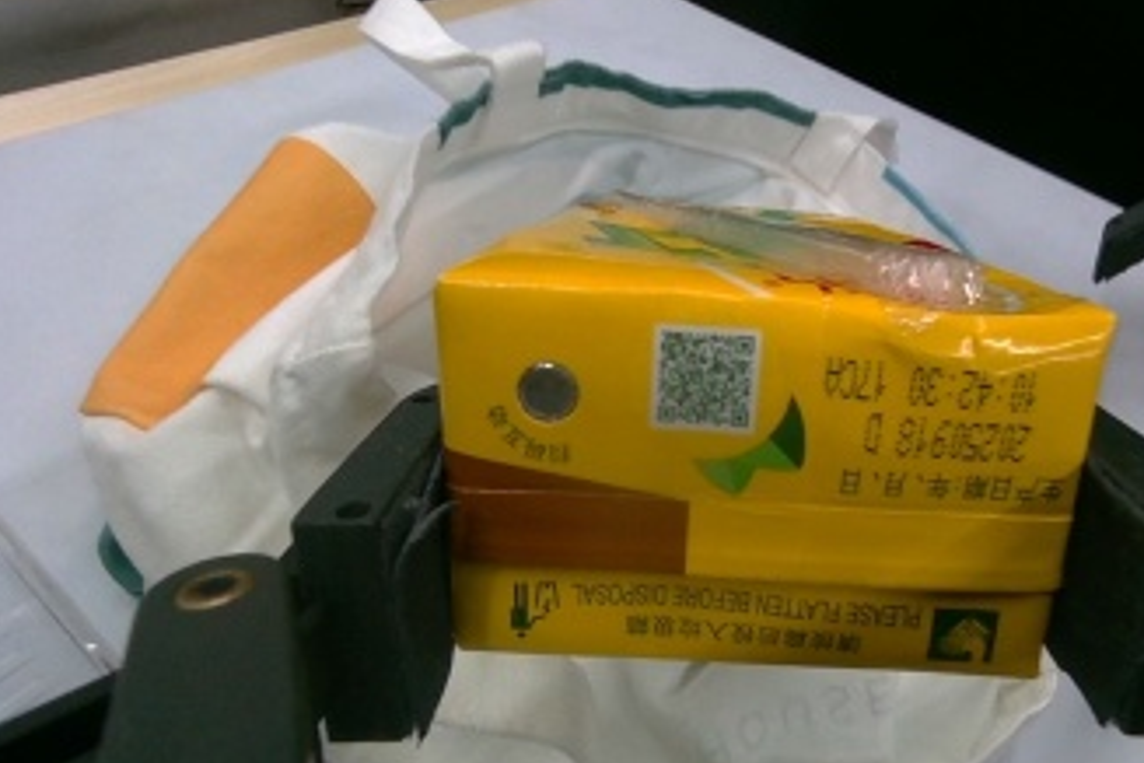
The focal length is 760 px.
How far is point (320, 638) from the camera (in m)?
0.069
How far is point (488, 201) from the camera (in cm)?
27.2
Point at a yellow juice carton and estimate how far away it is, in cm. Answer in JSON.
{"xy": [767, 400], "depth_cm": 7.4}
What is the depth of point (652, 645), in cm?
8.2
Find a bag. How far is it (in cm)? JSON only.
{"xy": [271, 351], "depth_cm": 19.3}
